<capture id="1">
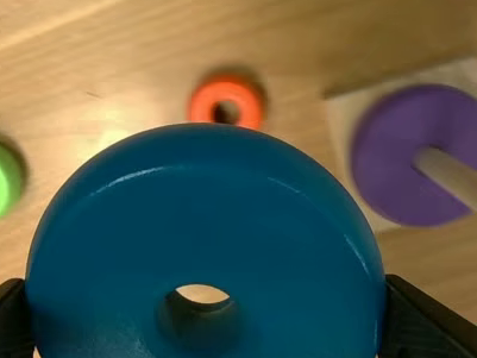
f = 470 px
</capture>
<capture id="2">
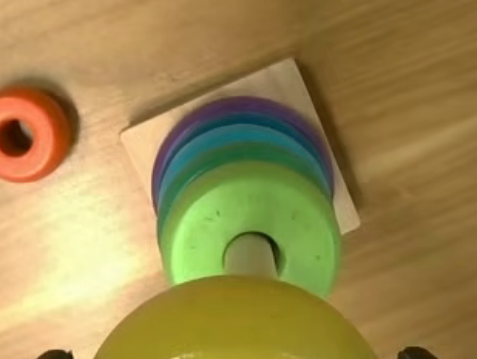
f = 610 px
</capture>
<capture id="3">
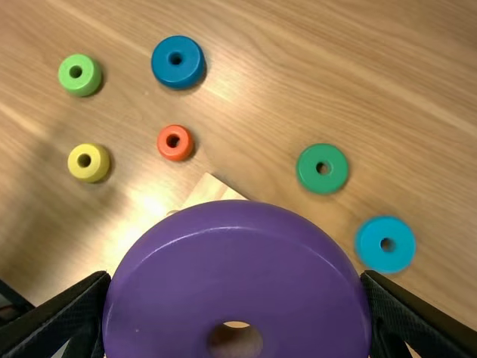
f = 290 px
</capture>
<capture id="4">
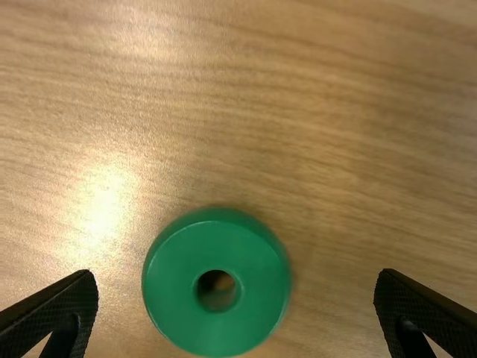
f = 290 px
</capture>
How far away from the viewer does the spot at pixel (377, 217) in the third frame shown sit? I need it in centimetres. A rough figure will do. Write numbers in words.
thirty-two centimetres
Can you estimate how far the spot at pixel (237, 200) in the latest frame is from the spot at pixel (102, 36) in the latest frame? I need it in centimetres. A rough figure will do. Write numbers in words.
nine centimetres
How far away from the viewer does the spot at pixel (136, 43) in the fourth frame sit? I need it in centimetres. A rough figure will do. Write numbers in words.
twelve centimetres
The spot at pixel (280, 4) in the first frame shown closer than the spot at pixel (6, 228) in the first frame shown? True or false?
true
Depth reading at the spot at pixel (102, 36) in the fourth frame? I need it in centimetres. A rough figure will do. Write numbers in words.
twelve centimetres
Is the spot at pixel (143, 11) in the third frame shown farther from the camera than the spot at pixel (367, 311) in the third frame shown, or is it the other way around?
the spot at pixel (143, 11) in the third frame shown
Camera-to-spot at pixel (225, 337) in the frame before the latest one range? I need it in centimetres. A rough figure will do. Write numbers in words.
nine centimetres
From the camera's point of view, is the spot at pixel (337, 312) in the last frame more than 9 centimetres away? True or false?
true
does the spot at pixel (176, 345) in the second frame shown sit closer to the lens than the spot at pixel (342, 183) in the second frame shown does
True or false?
true
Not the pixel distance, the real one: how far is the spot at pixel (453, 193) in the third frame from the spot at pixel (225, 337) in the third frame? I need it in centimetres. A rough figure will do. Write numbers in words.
thirty-six centimetres
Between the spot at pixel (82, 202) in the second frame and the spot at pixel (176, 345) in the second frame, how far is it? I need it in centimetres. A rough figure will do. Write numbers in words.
twenty-two centimetres
